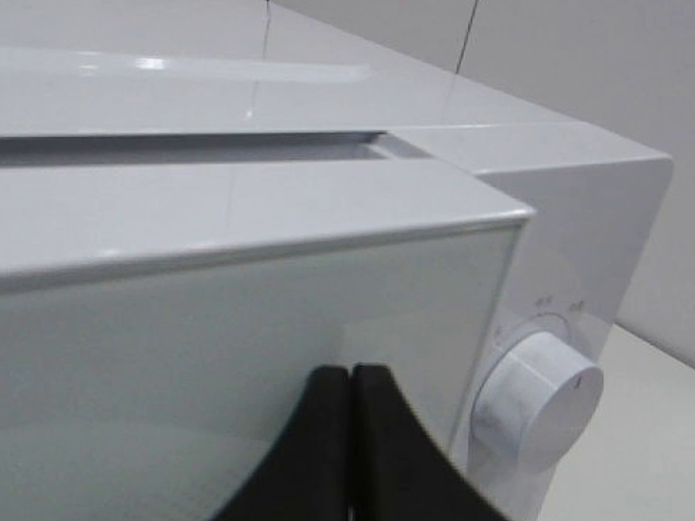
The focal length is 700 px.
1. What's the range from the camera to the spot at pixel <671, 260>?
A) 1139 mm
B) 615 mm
B
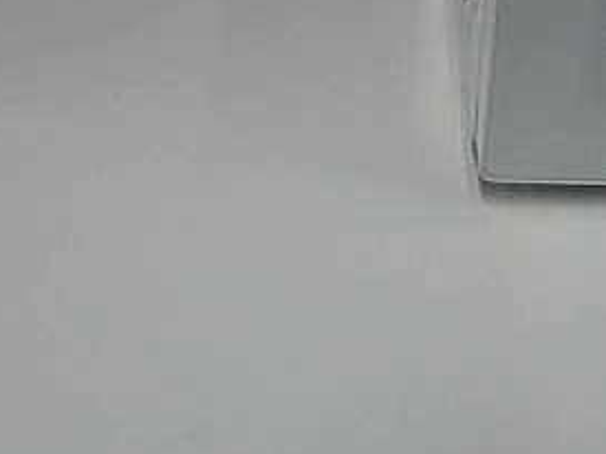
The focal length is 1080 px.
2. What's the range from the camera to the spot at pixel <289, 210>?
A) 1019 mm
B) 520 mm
B
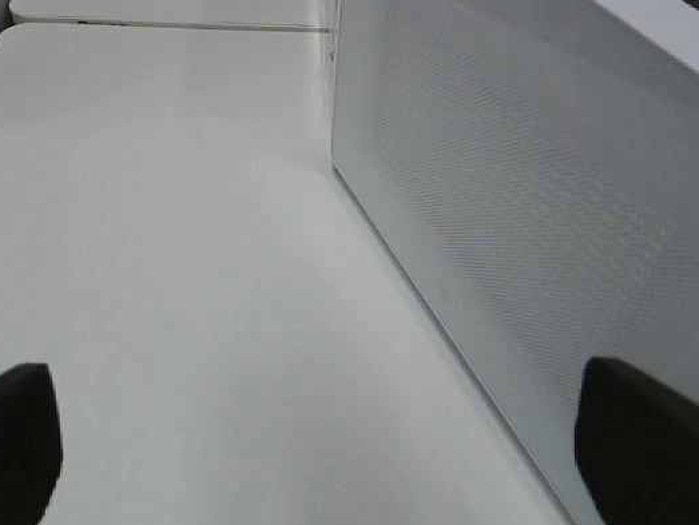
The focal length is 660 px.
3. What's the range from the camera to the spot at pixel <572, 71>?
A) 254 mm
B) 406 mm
A
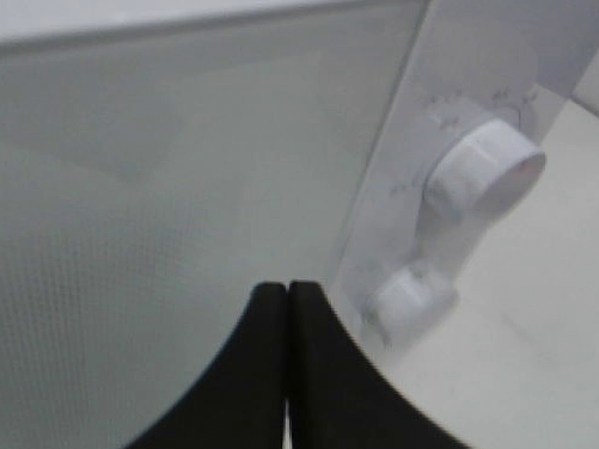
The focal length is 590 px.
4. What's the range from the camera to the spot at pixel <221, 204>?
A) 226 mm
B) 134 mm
B
